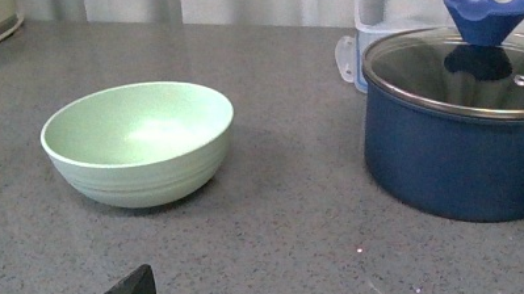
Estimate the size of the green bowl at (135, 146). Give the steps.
Physical span ≈ 12.6 cm
Edges: (42, 144), (227, 144)
Apparent span = 227 − 42 = 185 px
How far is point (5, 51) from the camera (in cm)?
69.0
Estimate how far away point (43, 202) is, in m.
0.40
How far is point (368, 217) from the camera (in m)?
0.38
